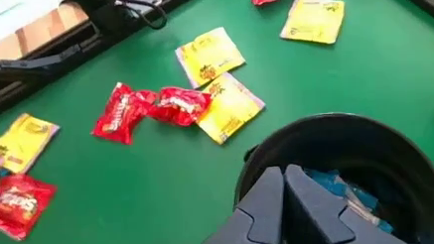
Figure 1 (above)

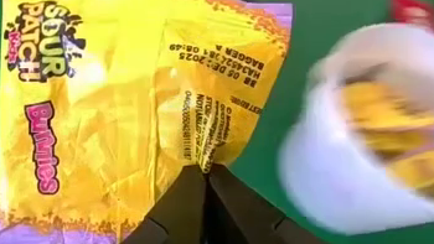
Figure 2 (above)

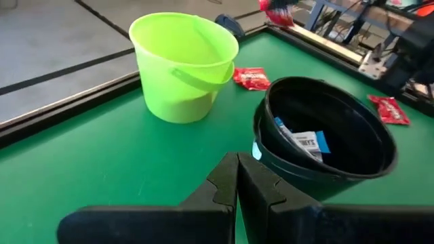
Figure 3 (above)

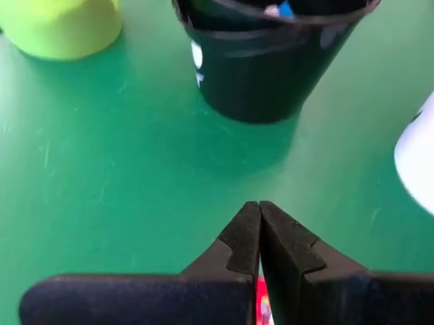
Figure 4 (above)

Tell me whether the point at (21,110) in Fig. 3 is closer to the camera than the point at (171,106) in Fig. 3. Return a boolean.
False
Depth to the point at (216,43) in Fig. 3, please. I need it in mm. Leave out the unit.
352
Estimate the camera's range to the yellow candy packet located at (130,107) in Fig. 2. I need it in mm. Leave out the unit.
102
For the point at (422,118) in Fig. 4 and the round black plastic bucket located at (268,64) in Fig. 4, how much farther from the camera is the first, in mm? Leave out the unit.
31
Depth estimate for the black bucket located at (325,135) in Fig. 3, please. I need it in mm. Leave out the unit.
308
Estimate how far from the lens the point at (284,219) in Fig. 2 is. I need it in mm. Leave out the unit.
75
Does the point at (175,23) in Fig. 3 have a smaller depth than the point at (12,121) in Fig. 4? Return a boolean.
False
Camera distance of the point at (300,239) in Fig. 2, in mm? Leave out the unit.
68
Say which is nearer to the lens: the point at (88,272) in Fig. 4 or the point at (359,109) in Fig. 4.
point at (88,272) in Fig. 4
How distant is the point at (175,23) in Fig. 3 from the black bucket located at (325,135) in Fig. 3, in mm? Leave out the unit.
283
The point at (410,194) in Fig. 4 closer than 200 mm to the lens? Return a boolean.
False
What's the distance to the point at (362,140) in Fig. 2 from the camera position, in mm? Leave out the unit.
296
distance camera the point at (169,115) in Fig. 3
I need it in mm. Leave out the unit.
329
